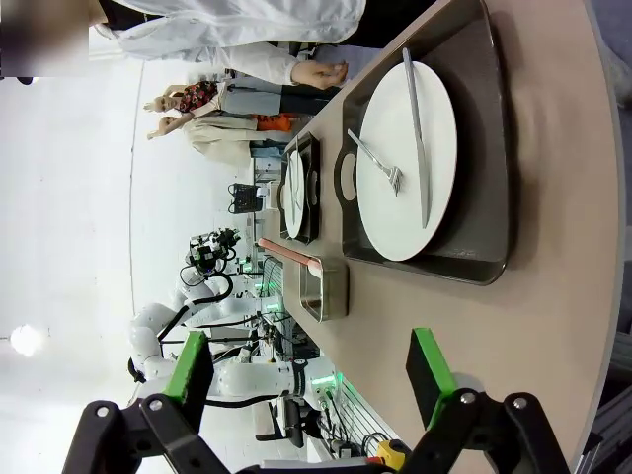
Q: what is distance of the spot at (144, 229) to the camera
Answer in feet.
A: around 12.2 ft
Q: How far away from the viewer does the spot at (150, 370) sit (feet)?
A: around 3.3 ft
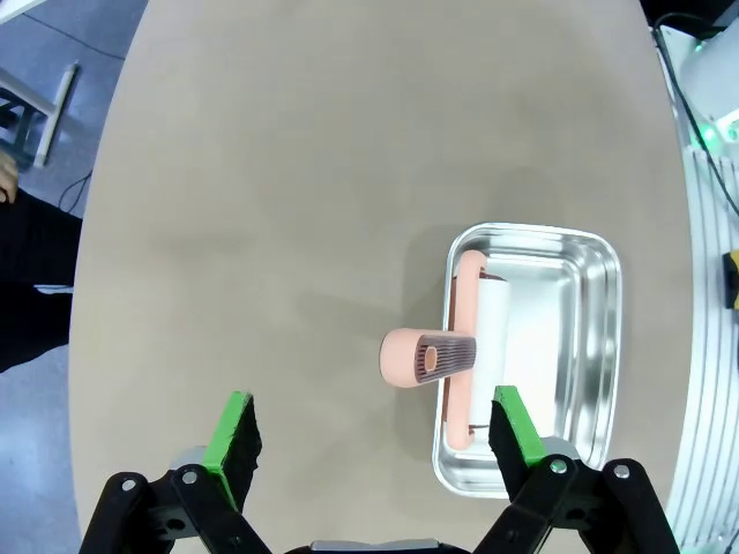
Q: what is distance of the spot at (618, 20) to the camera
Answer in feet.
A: around 1.1 ft
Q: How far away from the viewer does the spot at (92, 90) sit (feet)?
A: around 4.2 ft
